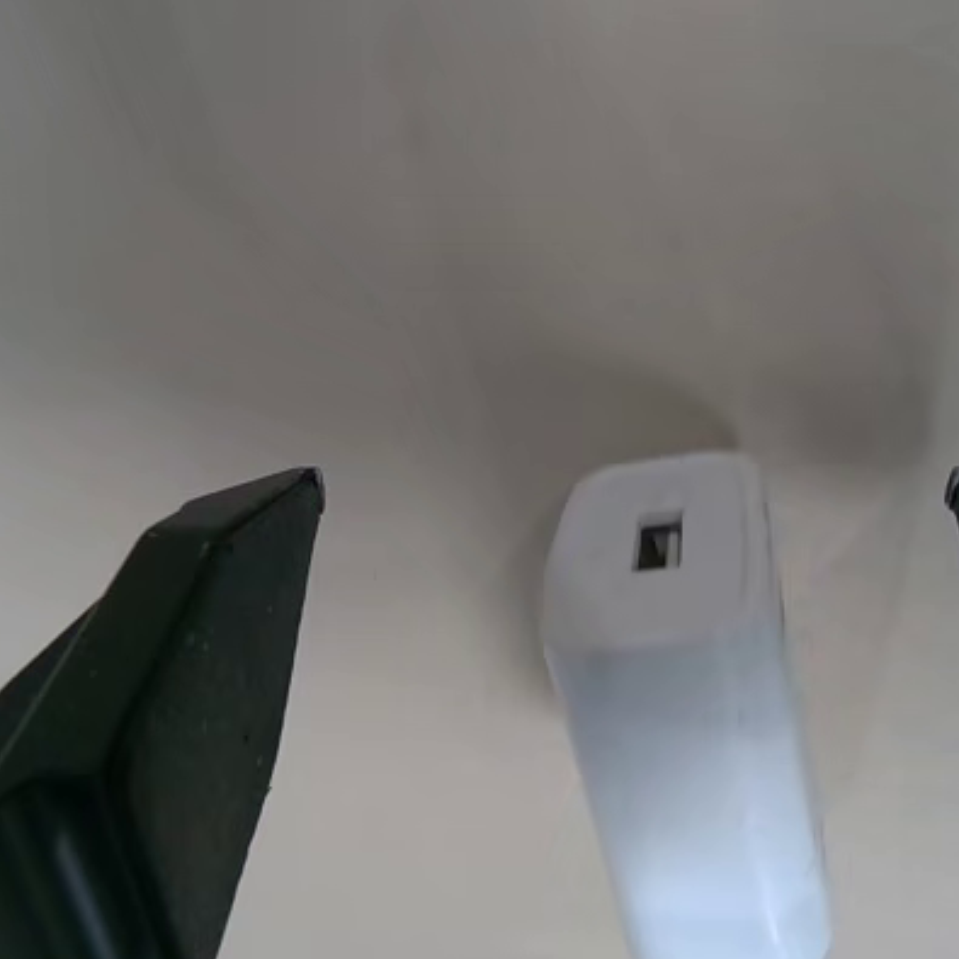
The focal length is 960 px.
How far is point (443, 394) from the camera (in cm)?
12.4
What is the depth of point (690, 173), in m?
0.11
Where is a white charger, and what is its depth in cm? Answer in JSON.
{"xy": [676, 719], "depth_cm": 9.7}
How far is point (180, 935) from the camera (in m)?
0.07
